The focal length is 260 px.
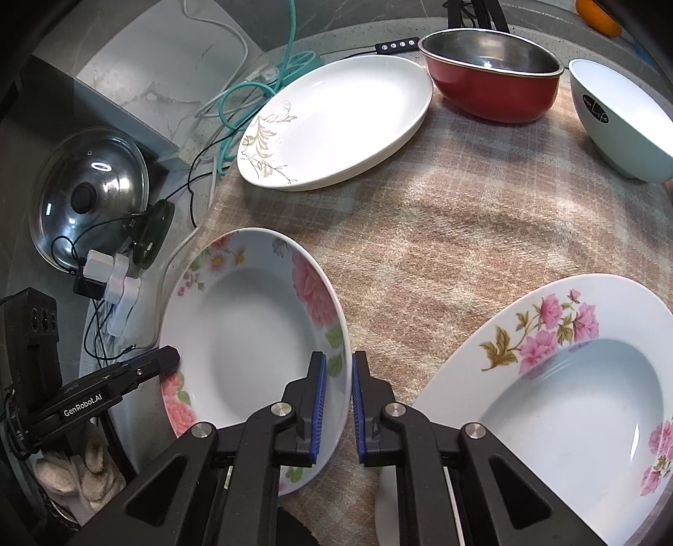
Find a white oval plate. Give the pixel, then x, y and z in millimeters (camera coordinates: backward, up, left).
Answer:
[336,122], at (-199, 154, 1)

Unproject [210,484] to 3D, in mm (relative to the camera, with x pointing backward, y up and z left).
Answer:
(-52, -55, 36)

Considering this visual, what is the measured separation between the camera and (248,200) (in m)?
0.222

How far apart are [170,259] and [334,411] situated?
10.76 inches

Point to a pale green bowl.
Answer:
(622,125)

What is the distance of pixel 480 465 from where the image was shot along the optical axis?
51mm

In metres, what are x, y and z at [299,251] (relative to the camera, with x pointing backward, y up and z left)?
(-0.134, 0.021, 0.020)

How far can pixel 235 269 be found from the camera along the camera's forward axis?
0.570 ft

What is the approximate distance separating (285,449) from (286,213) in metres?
0.171

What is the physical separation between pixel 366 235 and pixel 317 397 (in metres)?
0.108

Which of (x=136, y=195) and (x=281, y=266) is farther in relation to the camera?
(x=136, y=195)

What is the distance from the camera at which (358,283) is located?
155 millimetres

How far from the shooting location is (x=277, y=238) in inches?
5.65

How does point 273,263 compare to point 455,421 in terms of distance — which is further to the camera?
point 273,263

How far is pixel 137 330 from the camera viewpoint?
12.92 inches

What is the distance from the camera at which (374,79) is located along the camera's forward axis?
0.182 metres

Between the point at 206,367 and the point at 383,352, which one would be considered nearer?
the point at 383,352

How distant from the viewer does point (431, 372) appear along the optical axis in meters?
0.125

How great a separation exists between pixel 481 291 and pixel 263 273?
0.131m

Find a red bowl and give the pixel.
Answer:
(492, 84)

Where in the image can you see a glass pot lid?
(90, 206)
